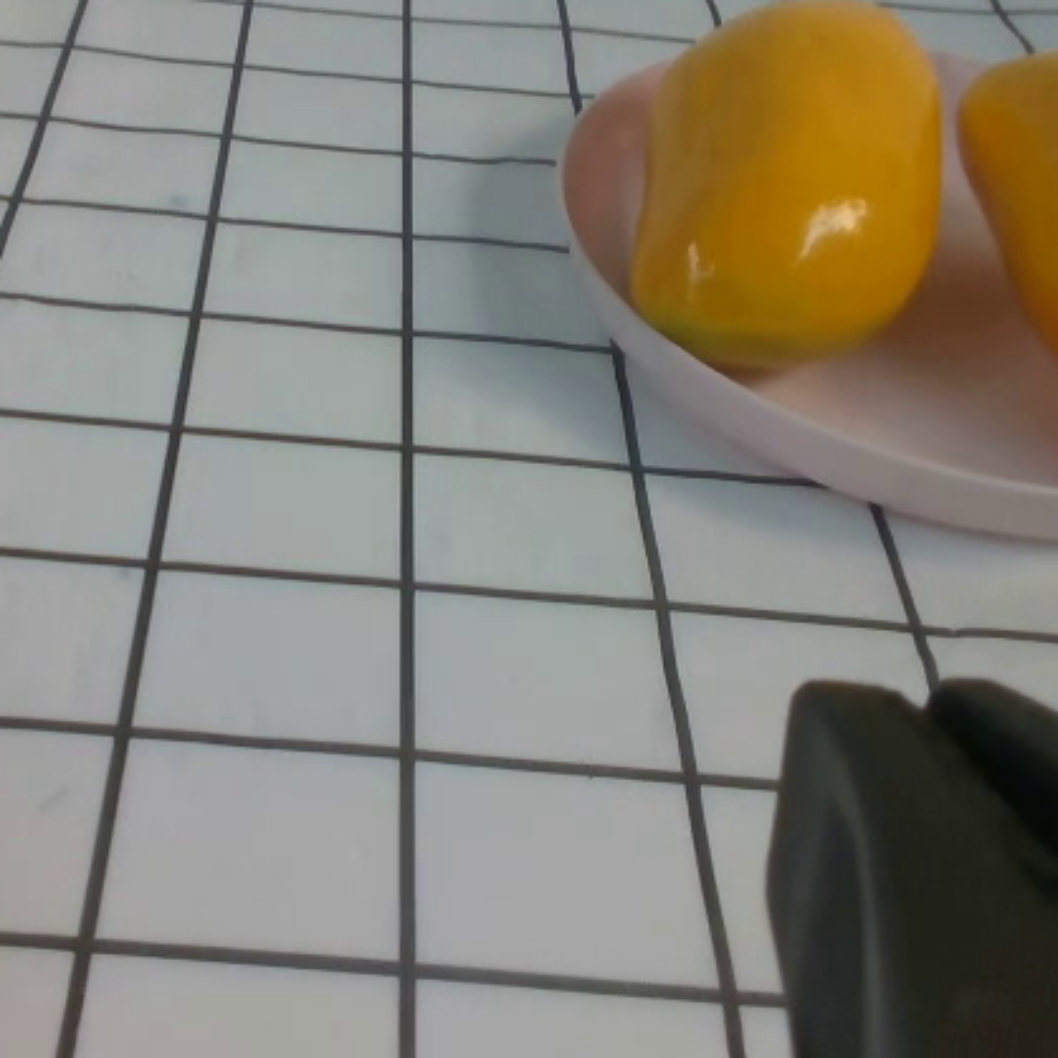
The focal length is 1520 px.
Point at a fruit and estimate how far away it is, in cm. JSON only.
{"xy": [790, 206], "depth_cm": 30.5}
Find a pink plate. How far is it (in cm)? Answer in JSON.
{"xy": [952, 421], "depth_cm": 33.7}
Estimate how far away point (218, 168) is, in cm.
40.2
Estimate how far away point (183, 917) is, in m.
0.239
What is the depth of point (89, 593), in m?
0.288
